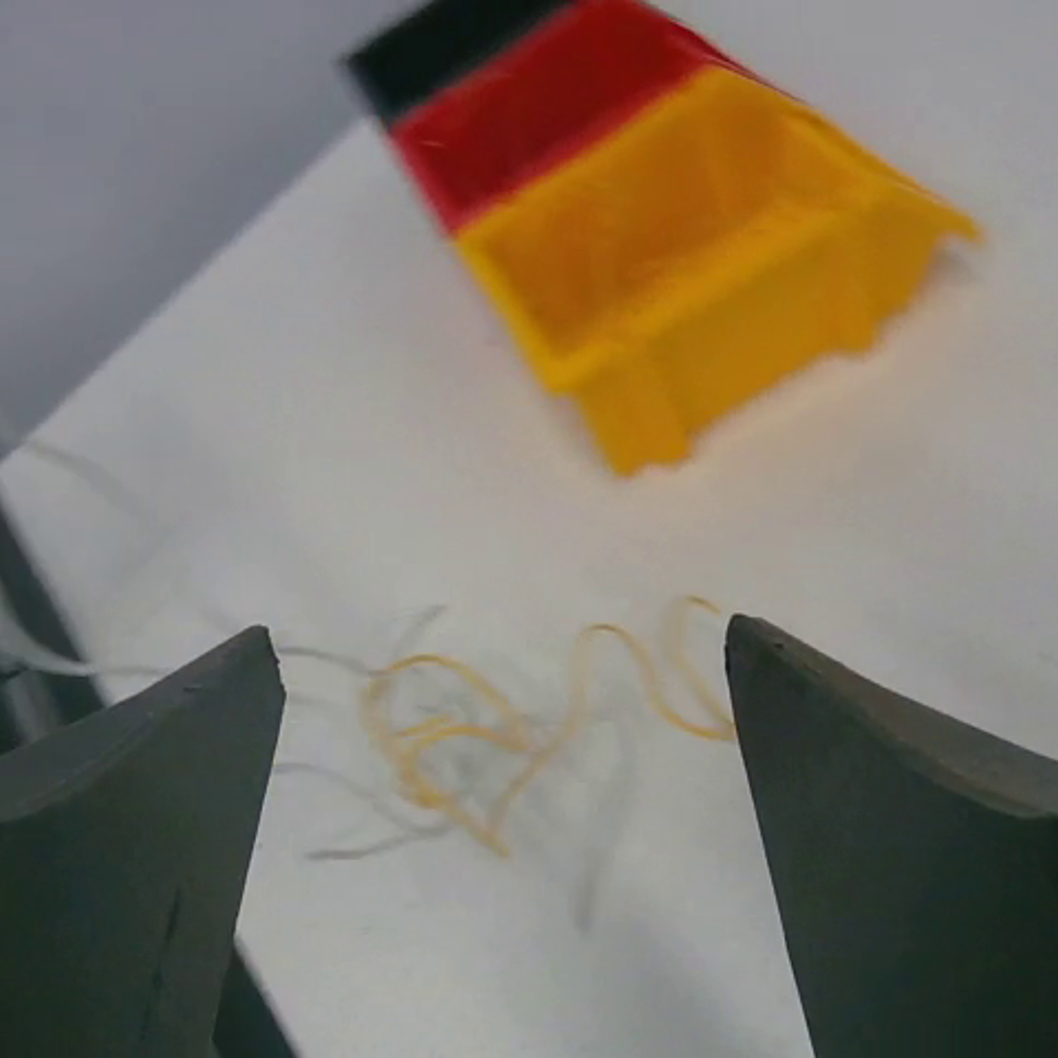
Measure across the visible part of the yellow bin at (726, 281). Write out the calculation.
Physical size ≈ 13.0 cm
Edge pixels: (637, 119), (799, 366)
Size in the image = √((799 - 637)² + (366 - 119)²) = 295 px
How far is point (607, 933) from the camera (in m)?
0.281
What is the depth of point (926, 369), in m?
0.341
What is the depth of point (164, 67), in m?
0.620
